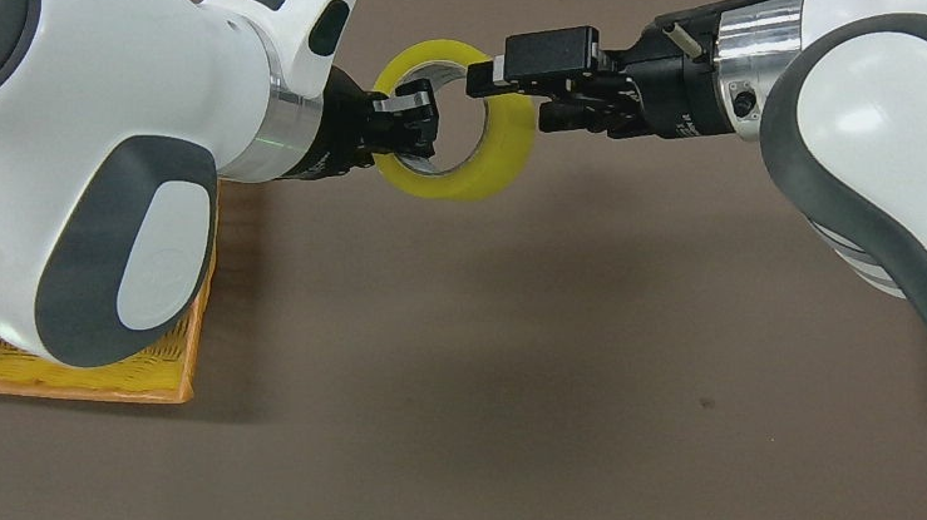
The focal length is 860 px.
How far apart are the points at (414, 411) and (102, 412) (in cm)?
29.7
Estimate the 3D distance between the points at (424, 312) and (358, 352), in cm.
7.6
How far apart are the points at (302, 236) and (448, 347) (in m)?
0.182
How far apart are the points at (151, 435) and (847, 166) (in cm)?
73.3
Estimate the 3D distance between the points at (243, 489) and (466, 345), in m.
0.253
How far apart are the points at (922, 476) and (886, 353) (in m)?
0.123
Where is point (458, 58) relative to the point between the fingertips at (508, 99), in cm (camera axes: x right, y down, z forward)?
-3.4, -2.7, -1.0
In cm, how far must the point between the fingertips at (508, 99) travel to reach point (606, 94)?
9.1
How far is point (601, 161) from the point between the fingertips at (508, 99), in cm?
26.3
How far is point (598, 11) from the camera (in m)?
0.874
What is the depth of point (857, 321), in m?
0.847
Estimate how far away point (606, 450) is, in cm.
83.6
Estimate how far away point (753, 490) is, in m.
0.833
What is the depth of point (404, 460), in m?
0.834
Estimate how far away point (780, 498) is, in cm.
83.1
